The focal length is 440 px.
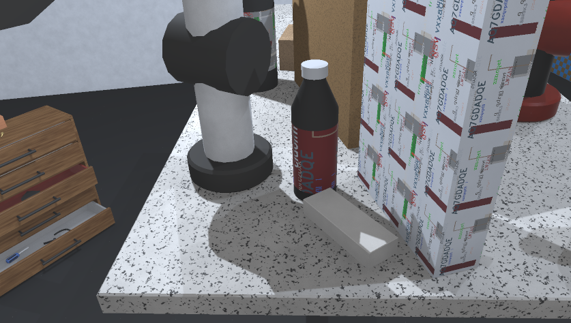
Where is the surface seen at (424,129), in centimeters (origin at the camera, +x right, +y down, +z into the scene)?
(13.0, -3.0, 40.9)

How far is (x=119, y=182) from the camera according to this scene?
226.6cm

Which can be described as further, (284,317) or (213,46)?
(284,317)

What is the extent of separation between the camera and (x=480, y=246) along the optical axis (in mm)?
436

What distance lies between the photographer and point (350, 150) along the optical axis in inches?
26.15

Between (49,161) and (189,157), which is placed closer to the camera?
(189,157)

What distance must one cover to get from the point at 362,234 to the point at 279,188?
6.13 inches

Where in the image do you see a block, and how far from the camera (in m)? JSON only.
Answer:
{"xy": [350, 227], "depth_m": 0.478}

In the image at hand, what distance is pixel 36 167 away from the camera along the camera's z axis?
1.701 metres

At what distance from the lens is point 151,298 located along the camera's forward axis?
0.441 m

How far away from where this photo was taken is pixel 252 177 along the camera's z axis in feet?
1.898

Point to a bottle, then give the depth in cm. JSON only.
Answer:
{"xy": [314, 132], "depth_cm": 50.3}

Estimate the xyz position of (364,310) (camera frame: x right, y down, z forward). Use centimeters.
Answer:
(7.9, 14.8, 43.6)

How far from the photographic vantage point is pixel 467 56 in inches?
13.04

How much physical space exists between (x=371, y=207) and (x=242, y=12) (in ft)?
0.923

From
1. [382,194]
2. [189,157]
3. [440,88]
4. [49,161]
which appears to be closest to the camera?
[440,88]

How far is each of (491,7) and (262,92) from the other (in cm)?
59.9

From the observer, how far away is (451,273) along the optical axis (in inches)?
17.56

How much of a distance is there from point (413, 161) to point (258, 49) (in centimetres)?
22.7
